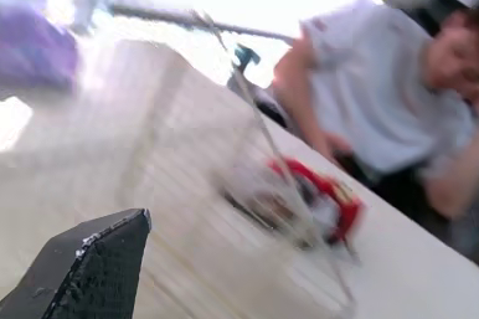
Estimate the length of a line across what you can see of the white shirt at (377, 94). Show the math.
Real size ≈ 24.8 cm
Edges: (321, 126), (420, 70)
Apparent size = √((420 - 321)² + (126 - 70)²) = 114 px
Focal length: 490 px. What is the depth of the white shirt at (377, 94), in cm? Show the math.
Depth = focal length · real size / apparent size = 490 · 24.8 / 114 = 106.6 cm
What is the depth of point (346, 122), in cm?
106.5
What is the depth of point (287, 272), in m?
0.532
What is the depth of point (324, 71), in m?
1.067
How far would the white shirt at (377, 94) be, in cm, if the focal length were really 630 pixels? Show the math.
Depth = focal length · real size / apparent size = 630 · 24.8 / 114 = 137.1 cm
